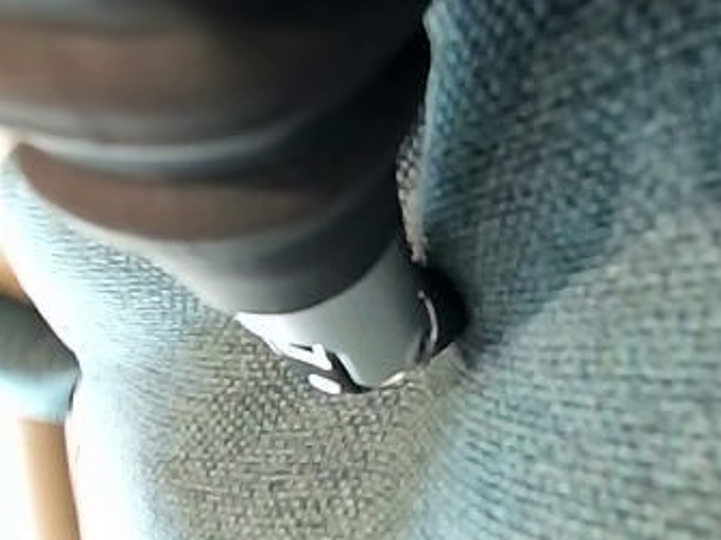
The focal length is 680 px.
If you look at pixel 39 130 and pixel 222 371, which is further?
pixel 222 371

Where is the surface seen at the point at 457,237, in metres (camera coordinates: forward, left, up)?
(0.101, -0.015, 0.005)

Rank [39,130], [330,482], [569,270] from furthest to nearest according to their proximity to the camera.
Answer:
[330,482] > [569,270] > [39,130]

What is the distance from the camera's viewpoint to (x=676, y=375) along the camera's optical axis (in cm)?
7.8

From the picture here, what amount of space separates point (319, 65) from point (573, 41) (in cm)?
3.8

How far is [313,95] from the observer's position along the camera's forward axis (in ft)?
0.210

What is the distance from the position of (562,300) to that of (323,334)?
0.110 ft

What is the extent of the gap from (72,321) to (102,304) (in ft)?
0.046

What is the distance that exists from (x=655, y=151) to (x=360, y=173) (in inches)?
1.43

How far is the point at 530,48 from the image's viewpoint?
0.085 meters

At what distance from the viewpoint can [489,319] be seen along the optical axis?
0.332 ft

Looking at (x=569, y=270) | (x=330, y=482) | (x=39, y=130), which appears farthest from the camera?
(x=330, y=482)

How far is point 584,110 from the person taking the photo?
8.4cm

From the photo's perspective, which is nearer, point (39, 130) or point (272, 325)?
point (39, 130)

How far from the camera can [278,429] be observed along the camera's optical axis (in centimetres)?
12.9

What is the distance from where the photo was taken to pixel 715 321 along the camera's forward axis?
7.5cm

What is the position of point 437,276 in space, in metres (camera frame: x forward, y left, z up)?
(0.106, -0.012, -0.001)

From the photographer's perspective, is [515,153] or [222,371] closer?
[515,153]

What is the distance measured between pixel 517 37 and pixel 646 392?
0.158ft

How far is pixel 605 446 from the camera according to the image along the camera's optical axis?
0.086 m

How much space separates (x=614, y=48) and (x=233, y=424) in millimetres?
97

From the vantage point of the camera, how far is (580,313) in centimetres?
8.9

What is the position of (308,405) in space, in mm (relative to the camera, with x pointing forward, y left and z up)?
(126, 9, -25)
